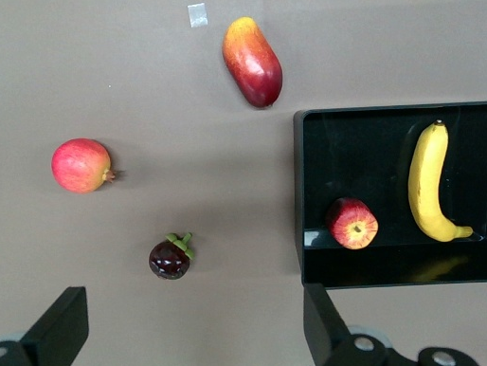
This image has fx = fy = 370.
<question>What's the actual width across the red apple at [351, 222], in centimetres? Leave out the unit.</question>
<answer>7.3</answer>
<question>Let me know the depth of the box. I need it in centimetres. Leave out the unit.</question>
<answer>54.9</answer>
